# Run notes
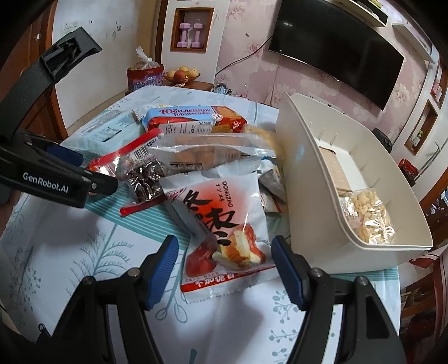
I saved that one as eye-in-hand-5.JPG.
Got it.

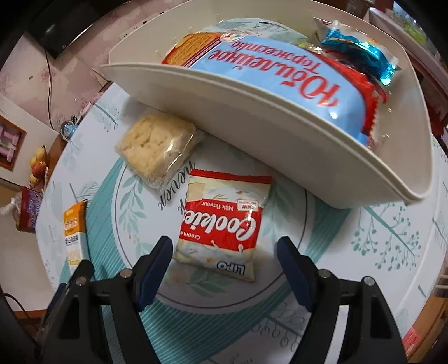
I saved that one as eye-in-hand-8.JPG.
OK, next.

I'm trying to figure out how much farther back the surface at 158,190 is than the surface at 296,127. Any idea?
around 7.7 centimeters
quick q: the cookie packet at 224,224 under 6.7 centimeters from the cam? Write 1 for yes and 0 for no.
0
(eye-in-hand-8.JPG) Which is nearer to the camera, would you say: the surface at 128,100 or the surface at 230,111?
the surface at 230,111
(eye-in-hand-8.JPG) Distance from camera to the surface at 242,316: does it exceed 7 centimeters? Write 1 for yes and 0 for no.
1
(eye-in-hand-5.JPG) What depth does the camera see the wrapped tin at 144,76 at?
around 72.2 centimeters
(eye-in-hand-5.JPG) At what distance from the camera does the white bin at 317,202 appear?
around 12.2 centimeters
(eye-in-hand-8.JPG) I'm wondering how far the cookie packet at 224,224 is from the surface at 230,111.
around 7.6 centimeters
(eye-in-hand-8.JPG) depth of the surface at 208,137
around 14.6 centimeters
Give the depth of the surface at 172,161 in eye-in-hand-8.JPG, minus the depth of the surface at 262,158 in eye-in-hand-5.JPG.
-2.4 centimeters
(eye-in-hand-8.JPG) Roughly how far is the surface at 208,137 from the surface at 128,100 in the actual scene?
around 15.1 centimeters
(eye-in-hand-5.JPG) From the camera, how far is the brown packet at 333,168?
around 25.5 centimeters
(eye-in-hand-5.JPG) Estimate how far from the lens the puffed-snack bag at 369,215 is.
around 16.9 centimeters
